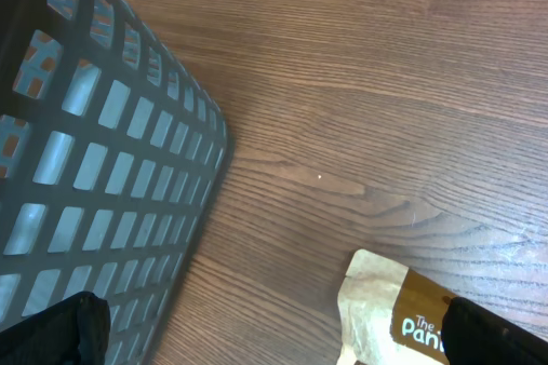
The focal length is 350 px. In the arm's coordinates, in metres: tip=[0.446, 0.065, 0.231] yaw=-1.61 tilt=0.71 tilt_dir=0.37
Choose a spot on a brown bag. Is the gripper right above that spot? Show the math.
Brown bag: at (401, 318)
Where the gripper would land: (351, 274)
Error right in the image ≈ 0.037 m
Error up in the image ≈ -0.030 m
Image right, in the arm's axes = (cos(yaw), sin(yaw)) = (cos(-1.61), sin(-1.61)) = (-0.039, -0.999)
Image up, in the arm's axes = (-sin(yaw), cos(yaw)) = (0.999, -0.039)
Move = error right · image right + error up · image up = 0.037 · (-0.039, -0.999) + (-0.030) · (0.999, -0.039) = (-0.031, -0.036) m
Target = tip + move = (0.446, 0.065) + (-0.031, -0.036) = (0.415, 0.029) m
Distance to move = √((-0.031)² + (-0.036)²) = 0.048 m
Lined up (within 0.02 m)? 0.048 ≥ 0.02, so no
